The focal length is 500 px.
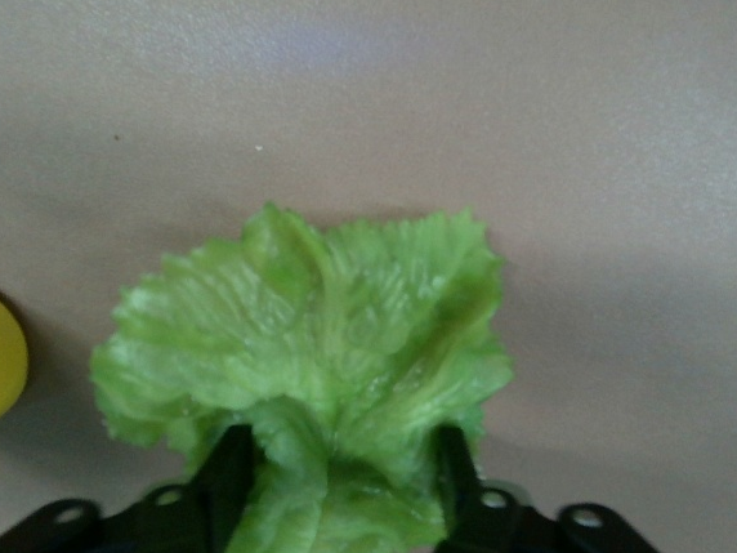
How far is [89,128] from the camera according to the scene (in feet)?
0.45

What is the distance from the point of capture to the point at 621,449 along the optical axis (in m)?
0.15

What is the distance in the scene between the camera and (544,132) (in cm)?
13.3

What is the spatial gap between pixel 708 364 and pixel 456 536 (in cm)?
10.2

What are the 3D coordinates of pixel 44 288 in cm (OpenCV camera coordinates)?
(-9.5, 0.3, 14.7)

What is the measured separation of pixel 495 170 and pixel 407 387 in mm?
63

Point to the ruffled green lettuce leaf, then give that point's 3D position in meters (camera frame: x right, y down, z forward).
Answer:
(315, 347), at (-0.013, 0.018, 0.125)

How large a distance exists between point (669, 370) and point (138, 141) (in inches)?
6.60

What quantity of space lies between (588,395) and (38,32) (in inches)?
7.27

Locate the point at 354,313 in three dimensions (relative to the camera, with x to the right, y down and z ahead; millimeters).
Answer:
(-3, 9, 125)

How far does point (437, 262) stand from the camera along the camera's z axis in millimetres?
130

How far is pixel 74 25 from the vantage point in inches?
5.16

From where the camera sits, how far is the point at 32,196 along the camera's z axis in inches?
5.57

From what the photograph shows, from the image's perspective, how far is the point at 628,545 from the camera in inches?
3.76

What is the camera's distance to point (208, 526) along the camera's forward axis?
11.7 cm
